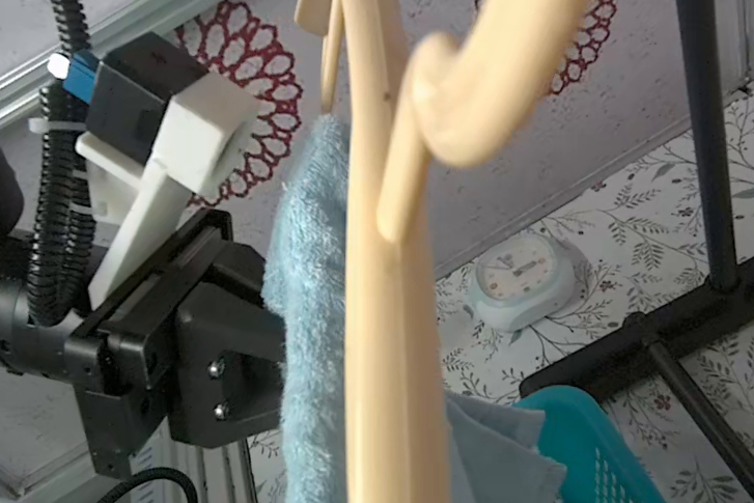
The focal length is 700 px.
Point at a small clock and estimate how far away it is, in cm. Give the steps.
Position in the image: (527, 273)
Opposite edges: (469, 307), (574, 254)
Apparent size = sqrt((574 - 469)^2 + (307 - 254)^2) = 118 px
Real size: about 11.7 cm
Distance = focal length * real size / apparent size = 700 * 11.7 / 118 = 69.4 cm
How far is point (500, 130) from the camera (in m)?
0.067
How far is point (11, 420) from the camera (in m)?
0.799
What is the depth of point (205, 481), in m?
0.732
